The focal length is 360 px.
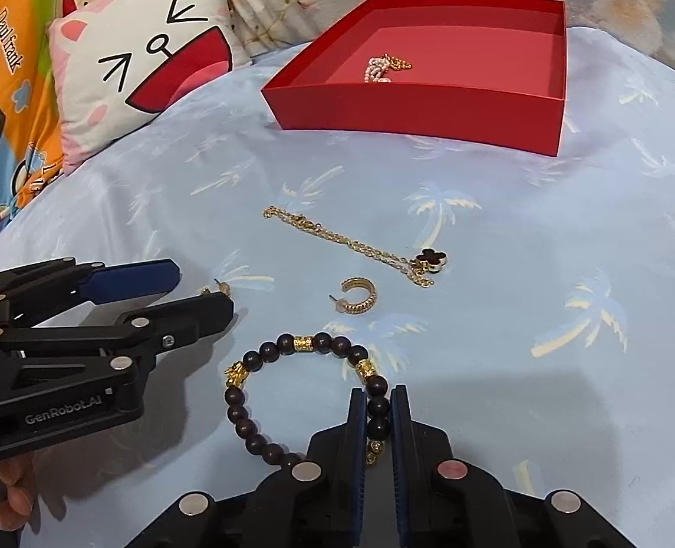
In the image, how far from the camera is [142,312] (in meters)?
0.124

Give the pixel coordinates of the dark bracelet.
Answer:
[284, 386]

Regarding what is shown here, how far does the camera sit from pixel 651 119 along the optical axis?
19.6 cm

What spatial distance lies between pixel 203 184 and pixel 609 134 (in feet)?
1.069

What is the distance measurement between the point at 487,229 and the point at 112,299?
20.0 cm

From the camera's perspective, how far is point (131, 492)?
4.64 inches

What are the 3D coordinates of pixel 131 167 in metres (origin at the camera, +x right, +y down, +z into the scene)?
(-0.250, -0.133, 0.378)

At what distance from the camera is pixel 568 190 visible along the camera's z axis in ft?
0.595

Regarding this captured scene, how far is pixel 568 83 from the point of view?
251 millimetres

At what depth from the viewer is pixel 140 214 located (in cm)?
28.0

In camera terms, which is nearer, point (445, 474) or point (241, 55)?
point (445, 474)

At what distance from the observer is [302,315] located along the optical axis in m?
0.163

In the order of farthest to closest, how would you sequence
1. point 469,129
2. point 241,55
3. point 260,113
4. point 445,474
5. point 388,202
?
point 241,55 → point 260,113 → point 469,129 → point 388,202 → point 445,474

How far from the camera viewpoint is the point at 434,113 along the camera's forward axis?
9.21 inches

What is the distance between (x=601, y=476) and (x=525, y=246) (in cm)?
11.2

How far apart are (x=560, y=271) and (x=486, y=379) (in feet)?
0.222

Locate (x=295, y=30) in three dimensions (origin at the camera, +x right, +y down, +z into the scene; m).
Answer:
(-0.083, -0.418, 0.522)

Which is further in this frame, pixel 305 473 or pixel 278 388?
pixel 278 388
